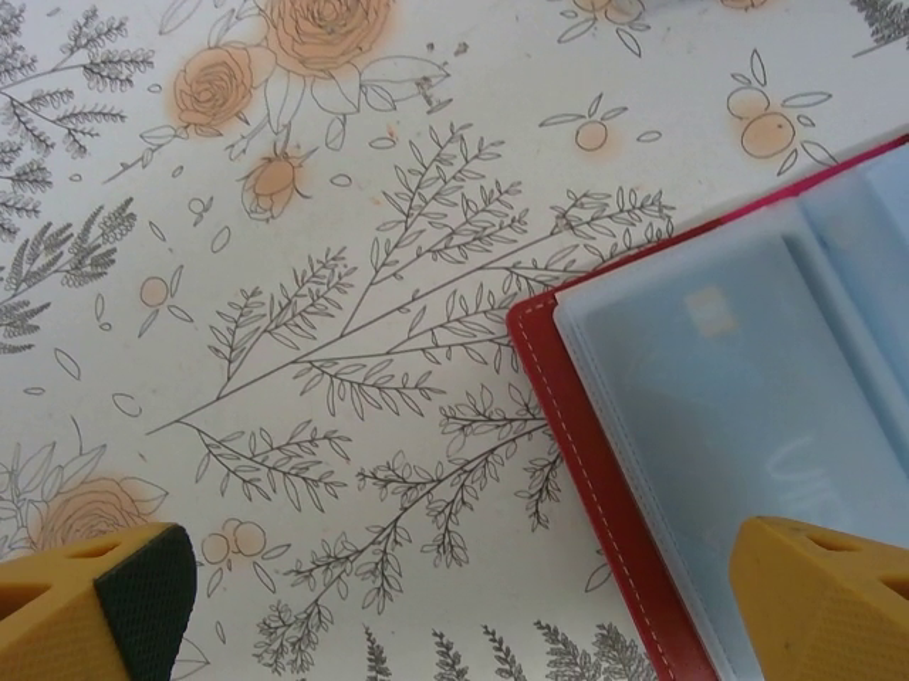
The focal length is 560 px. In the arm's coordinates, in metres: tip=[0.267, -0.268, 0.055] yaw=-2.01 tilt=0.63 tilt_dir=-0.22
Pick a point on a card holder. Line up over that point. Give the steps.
Card holder: at (568, 412)
Spot straight below the gripper: (491, 510)
Error right in the picture ≈ 0.021 m
Error up in the picture ≈ 0.024 m
Picture right, in the arm's axes = (cos(yaw), sin(yaw)) = (cos(-2.01), sin(-2.01)) = (-0.425, -0.905)
Picture up, in the arm's axes = (-sin(yaw), cos(yaw)) = (0.905, -0.425)
Move = error right × picture right + error up × picture up = 0.021 × (-0.425, -0.905) + 0.024 × (0.905, -0.425) = (0.013, -0.029) m
New position = tip + move = (0.267, -0.268) + (0.013, -0.029) = (0.280, -0.297) m
Distance to move = √(0.013² + (-0.029)²) = 0.032 m
Lined up before the move (within 0.02 m)? 0.032 ≥ 0.02, so no
